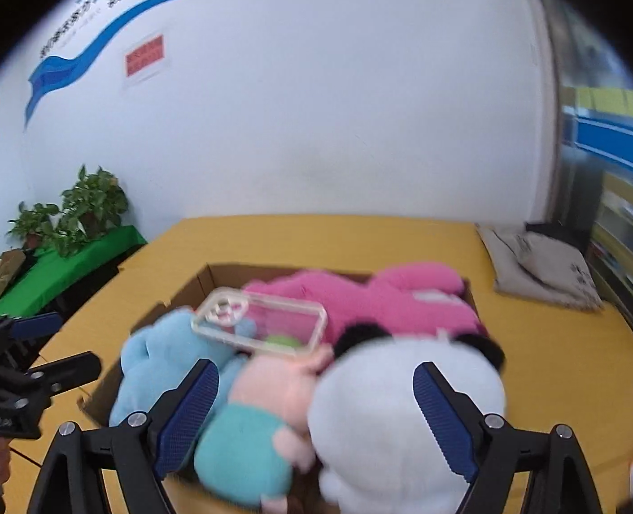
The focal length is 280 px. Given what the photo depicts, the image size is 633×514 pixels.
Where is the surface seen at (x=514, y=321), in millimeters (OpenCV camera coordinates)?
(363, 109, 400)

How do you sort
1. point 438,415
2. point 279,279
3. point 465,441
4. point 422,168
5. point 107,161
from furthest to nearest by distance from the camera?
point 107,161 > point 422,168 > point 279,279 > point 438,415 > point 465,441

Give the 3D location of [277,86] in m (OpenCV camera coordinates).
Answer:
(-0.122, -0.545, 0.750)

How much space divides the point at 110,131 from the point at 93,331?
101.0cm

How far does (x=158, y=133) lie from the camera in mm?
899

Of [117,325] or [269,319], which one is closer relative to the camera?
[269,319]

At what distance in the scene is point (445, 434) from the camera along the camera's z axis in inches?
2.90

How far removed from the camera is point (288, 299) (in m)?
0.323

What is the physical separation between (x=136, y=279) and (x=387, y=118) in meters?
0.853

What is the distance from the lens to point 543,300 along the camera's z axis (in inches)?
16.93

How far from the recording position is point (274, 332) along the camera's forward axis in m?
0.303

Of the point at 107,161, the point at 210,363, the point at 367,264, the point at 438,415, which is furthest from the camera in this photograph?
the point at 107,161

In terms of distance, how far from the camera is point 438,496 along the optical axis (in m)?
0.128

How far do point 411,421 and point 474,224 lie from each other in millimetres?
826

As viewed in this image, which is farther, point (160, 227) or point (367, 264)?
point (160, 227)

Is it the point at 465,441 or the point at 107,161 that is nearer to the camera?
the point at 465,441

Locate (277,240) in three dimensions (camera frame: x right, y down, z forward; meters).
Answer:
(-0.107, -0.046, 0.765)

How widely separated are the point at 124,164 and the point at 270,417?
129.6 centimetres

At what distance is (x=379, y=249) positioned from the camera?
675 mm

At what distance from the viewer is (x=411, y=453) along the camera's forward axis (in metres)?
0.130

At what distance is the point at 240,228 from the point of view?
0.882 metres

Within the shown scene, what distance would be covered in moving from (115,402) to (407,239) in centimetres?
72.6

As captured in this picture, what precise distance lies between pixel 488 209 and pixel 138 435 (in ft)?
3.202
